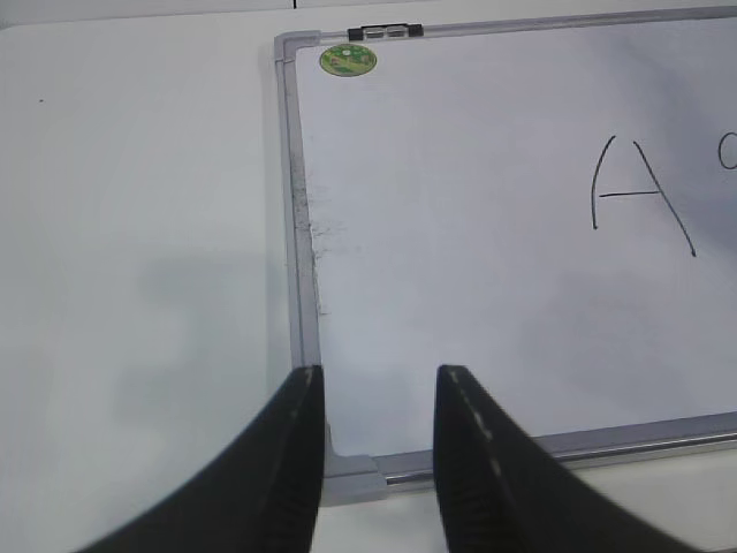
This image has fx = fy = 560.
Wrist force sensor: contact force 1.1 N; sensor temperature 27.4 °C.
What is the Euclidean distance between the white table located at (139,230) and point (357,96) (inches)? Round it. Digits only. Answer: 8
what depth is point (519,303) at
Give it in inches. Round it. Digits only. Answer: 14
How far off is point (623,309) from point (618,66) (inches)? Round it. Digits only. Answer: 10
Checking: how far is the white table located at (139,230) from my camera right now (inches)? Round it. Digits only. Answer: 16
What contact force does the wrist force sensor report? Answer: 1.1 N.
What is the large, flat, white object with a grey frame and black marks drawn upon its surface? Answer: A whiteboard.
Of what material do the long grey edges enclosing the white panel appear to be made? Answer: The long grey edges appear to be made of metal.
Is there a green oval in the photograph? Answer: Yes, there is.
